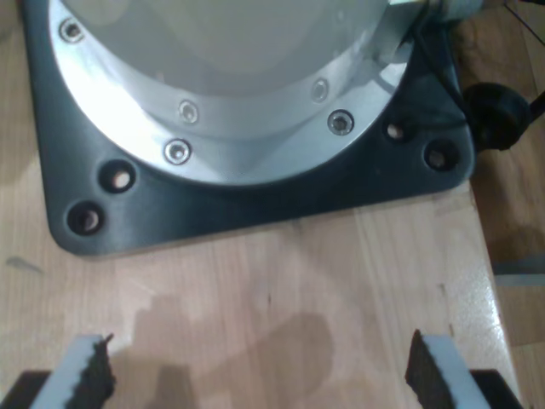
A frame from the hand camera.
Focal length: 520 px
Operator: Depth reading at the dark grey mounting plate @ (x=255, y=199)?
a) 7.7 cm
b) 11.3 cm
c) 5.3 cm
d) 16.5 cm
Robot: d
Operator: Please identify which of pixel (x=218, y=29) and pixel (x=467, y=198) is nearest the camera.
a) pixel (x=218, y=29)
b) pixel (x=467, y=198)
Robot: a
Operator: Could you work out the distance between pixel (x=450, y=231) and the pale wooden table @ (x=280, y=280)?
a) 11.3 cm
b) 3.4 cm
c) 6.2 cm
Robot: c
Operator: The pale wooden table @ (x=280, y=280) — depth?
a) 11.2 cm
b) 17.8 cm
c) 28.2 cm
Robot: b
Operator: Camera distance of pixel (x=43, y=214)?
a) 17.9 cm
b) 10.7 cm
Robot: a
